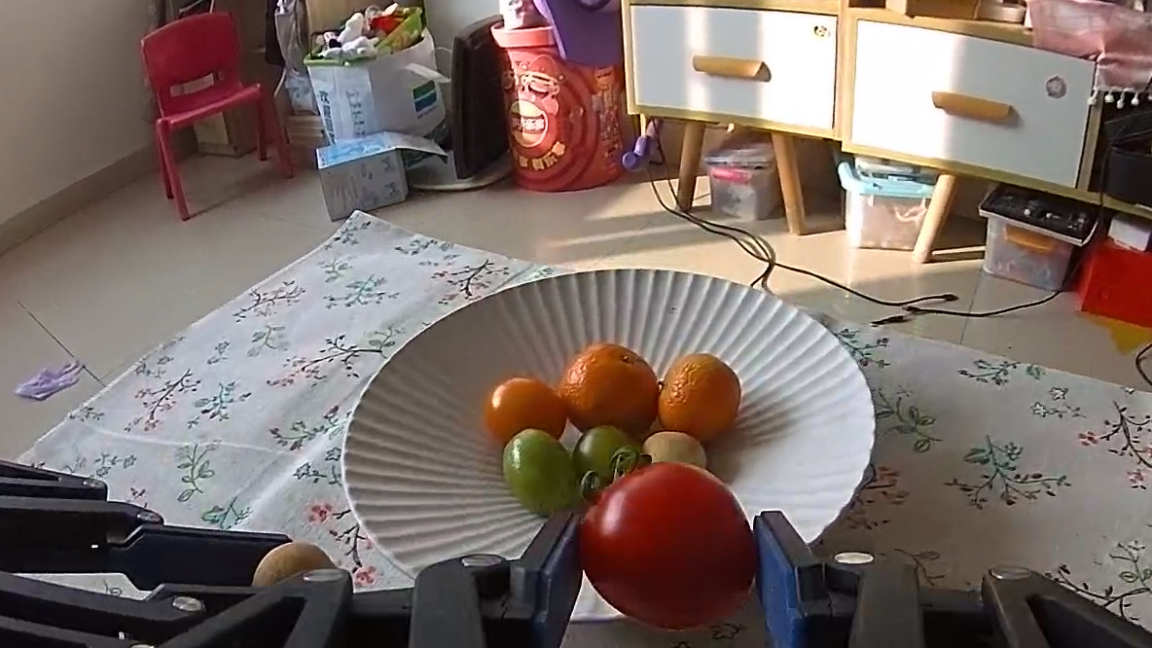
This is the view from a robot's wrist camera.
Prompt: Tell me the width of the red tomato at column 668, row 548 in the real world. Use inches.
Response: 1.3 in

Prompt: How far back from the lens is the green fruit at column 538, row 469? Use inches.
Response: 10.5 in

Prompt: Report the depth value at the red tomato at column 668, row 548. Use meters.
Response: 0.134 m

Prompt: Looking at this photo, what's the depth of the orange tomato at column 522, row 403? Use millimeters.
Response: 293 mm

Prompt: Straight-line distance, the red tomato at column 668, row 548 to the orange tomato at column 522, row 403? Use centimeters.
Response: 17.0 cm

